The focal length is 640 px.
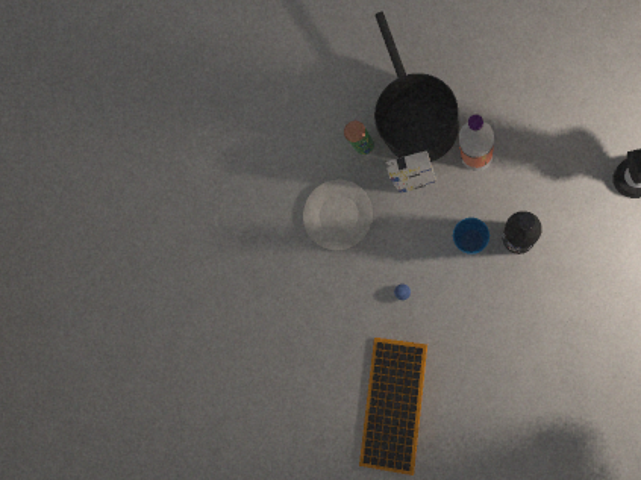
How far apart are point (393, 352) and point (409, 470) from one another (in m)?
0.27

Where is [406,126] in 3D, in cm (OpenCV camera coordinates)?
(22.5, -29.1, 160.2)

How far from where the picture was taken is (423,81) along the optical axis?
153.2 centimetres

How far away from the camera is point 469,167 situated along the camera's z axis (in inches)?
60.32

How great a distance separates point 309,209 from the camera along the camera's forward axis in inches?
64.29

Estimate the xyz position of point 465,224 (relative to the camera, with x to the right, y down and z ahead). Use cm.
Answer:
(34.7, -3.7, 148.1)

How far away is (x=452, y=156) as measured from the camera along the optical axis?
1.57 m

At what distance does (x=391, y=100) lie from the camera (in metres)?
1.59

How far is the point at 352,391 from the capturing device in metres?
1.57

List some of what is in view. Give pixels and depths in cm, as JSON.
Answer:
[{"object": "cup", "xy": [470, 235], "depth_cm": 153.3}, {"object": "box", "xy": [411, 171], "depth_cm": 139.7}, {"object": "pot", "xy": [415, 109], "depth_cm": 160.0}, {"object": "bottle", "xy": [522, 232], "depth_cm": 127.6}]

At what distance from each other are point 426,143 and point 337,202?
272mm

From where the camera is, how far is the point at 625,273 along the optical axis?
1438 mm

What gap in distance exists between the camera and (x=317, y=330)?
1.61 m
